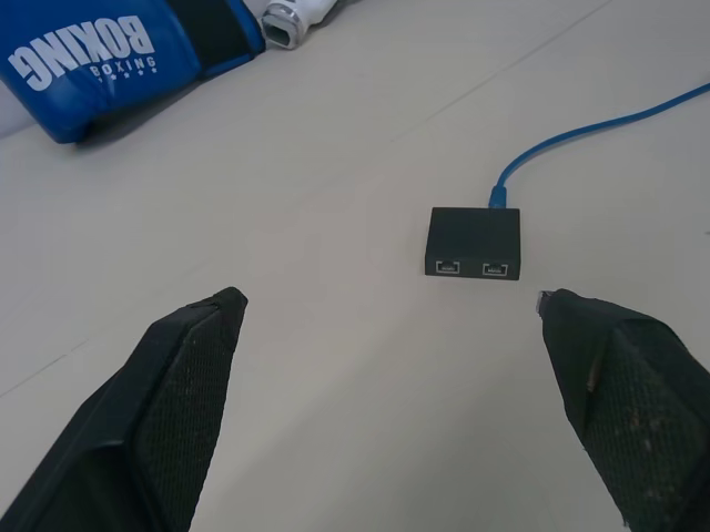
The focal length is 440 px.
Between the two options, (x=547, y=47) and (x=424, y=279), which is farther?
(x=547, y=47)

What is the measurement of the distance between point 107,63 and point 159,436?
47.1 cm

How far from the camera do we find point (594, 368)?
3.01 inches

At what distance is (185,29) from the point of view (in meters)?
0.46

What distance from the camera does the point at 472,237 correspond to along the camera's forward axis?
0.823 ft

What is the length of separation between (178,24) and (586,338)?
20.35 inches

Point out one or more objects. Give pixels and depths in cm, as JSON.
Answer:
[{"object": "box", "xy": [475, 241], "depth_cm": 24.9}]

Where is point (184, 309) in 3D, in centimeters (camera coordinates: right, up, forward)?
(-3.3, -0.8, 8.5)

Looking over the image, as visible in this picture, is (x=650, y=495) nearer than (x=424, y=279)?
Yes

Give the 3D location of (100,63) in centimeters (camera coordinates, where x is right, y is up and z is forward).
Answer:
(-24.4, 19.6, 41.4)

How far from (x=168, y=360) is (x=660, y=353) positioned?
7.5 cm

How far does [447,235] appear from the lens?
255mm

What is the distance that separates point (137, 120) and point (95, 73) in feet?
0.23

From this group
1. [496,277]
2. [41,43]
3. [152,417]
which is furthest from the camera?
[41,43]

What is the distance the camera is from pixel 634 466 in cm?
6.7

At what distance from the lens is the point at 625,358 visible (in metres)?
0.07

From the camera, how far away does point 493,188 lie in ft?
0.94

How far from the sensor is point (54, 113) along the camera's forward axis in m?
0.40
